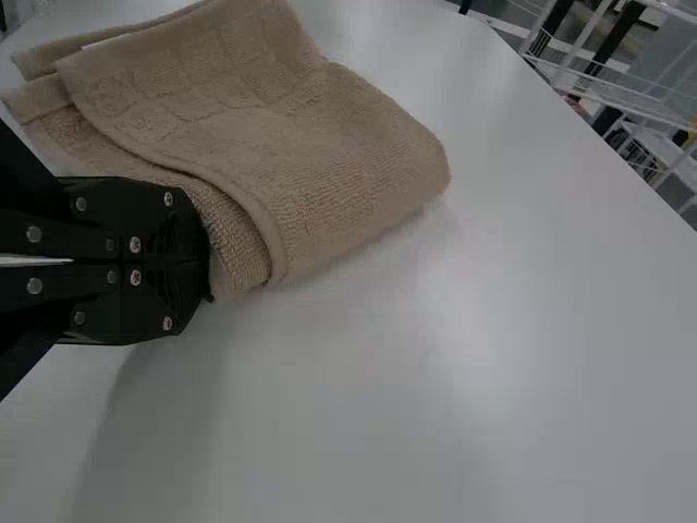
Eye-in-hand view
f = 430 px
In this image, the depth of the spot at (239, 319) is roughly 20cm.
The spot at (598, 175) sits 45cm from the camera.
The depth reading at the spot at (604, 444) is 21cm.
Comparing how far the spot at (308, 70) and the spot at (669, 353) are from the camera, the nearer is the spot at (669, 353).
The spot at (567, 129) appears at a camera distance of 53cm.
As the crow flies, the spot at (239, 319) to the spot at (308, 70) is 22cm.
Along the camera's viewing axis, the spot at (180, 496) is 14cm out.
